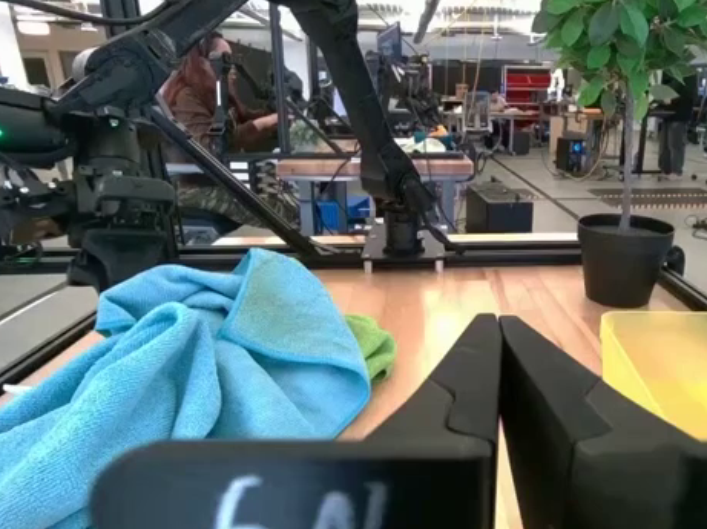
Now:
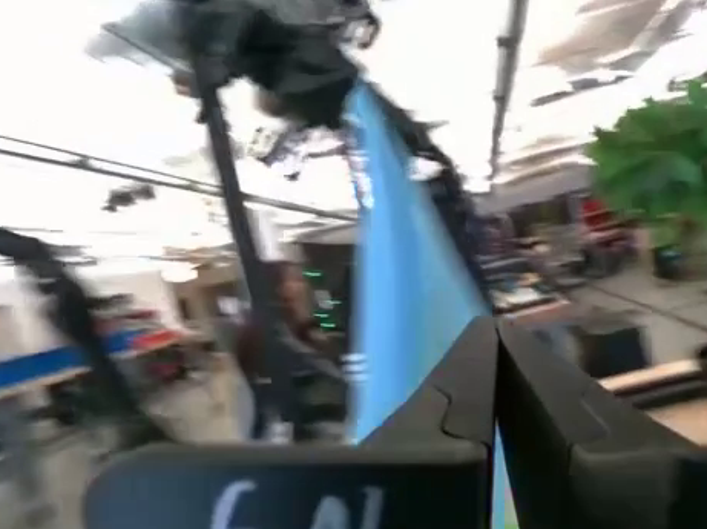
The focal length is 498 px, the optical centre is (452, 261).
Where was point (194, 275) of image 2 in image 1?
[46, 30]
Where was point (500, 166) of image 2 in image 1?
[439, 9]
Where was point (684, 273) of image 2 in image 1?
[581, 170]
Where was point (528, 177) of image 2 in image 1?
[462, 31]
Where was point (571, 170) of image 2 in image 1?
[506, 38]
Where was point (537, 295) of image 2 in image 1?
[444, 149]
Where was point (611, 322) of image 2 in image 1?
[504, 194]
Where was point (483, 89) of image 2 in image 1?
out of view
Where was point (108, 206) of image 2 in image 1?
out of view
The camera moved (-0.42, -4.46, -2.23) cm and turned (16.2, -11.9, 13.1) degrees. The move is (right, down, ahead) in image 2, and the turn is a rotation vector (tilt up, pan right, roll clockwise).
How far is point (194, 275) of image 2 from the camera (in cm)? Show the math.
Same point in image 1: (46, 30)
Lens distortion: small
Corrected for the turn = (46, 30) rotated by (-16.2, 11.9, -13.1) degrees = (193, 270)
Parallax in y = 270 - 275 = -5 px, too small to triangulate
Estimated depth ~ 444.2 cm
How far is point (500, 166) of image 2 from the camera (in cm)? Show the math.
Same point in image 1: (439, 9)
Lens distortion: small
Corrected for the turn = (439, 9) rotated by (-16.2, 11.9, -13.1) degrees = (502, 163)
Parallax in y = 163 - 166 = -3 px, too small to triangulate
Estimated depth ~ 486.4 cm
